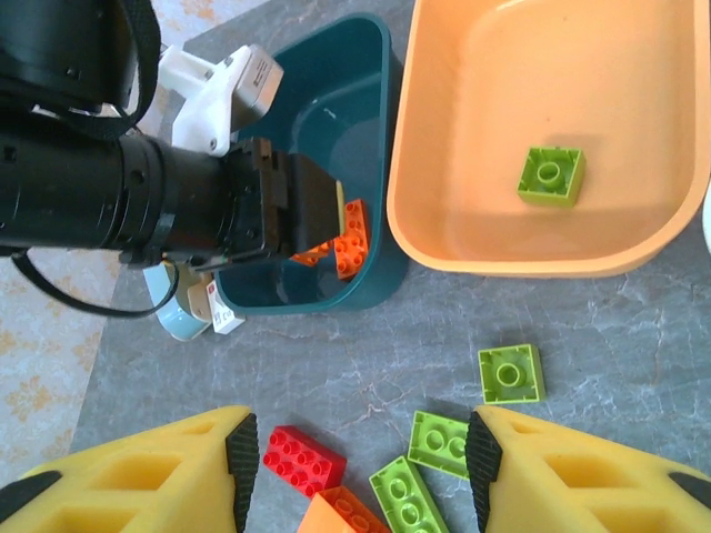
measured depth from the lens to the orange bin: 12 in
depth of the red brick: 13 in
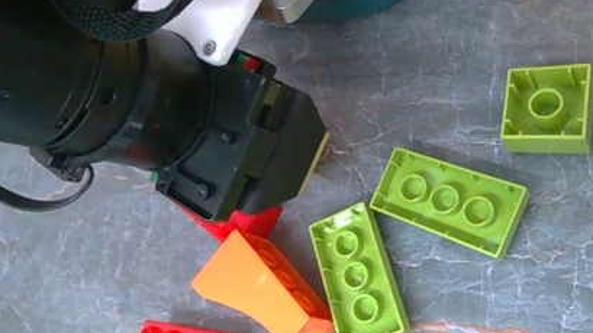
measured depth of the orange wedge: 10 in
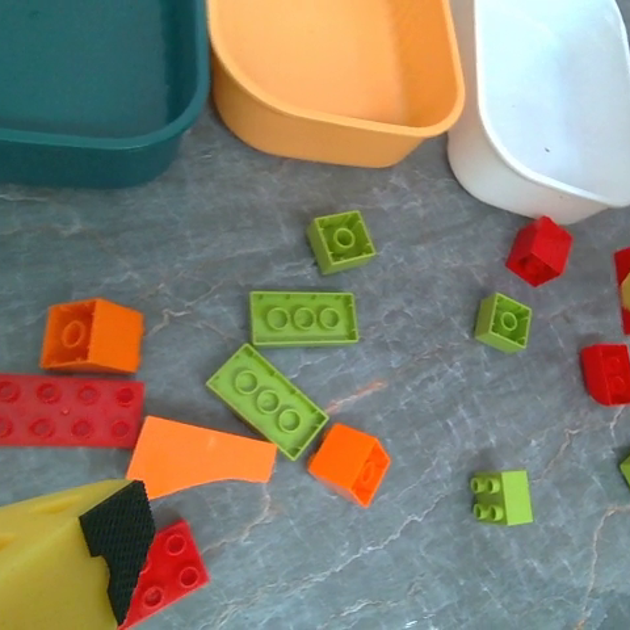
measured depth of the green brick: 12 in
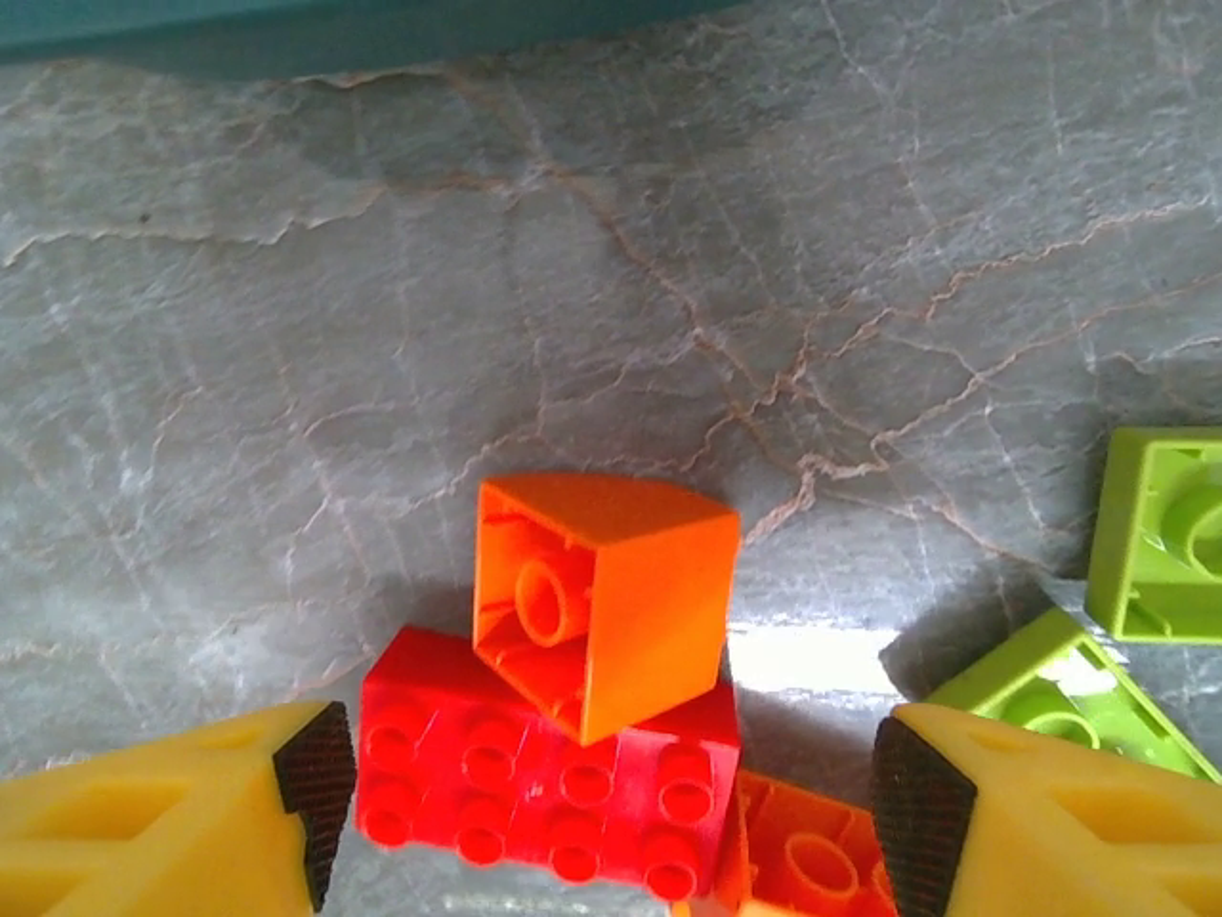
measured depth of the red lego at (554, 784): 5 in
